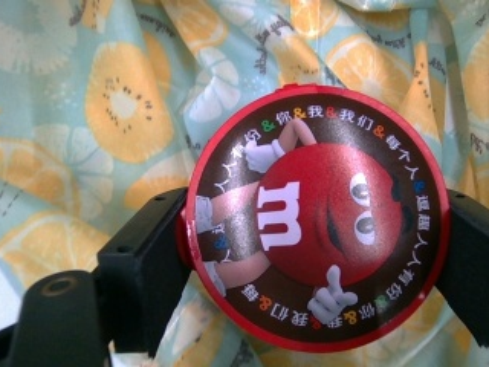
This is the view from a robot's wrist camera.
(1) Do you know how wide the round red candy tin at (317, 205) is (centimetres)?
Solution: Approximately 6.4 centimetres.
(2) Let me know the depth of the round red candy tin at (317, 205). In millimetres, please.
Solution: Approximately 81 millimetres.
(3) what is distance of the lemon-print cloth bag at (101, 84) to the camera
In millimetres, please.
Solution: Approximately 135 millimetres.
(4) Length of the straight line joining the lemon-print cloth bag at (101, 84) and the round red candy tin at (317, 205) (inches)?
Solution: Approximately 4.3 inches.
